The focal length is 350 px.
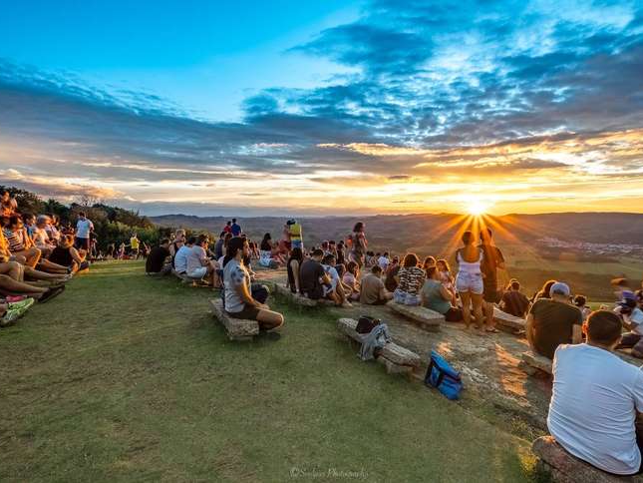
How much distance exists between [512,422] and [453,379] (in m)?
0.82

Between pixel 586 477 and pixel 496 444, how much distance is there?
912 millimetres

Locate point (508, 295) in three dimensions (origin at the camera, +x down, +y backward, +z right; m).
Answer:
(1.54, -9.85, 5.28)

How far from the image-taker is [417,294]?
8239 millimetres

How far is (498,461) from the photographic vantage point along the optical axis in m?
3.56

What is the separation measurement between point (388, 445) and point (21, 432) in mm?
3591

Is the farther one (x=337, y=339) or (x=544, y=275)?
(x=544, y=275)

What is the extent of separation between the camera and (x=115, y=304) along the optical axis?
742cm

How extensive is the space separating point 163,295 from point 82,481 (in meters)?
5.81

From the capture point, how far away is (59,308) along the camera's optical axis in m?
6.83

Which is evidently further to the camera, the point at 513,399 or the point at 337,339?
the point at 337,339

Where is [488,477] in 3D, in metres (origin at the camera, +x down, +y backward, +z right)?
(2.24, -3.32, 1.59)

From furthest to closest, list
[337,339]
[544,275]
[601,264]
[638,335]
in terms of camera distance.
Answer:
1. [601,264]
2. [544,275]
3. [638,335]
4. [337,339]

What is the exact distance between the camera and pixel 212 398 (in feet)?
13.7

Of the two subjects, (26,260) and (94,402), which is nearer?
(94,402)

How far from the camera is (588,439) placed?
307cm

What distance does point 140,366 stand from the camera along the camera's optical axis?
479cm

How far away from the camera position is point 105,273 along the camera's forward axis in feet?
35.2

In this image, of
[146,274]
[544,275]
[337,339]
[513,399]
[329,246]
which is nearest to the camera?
[513,399]

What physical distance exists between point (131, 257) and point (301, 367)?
21759mm

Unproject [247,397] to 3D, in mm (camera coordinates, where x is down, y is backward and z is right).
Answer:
(1897, -4256, -895)

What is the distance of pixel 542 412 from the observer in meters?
4.75

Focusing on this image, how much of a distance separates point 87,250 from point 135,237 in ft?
28.8
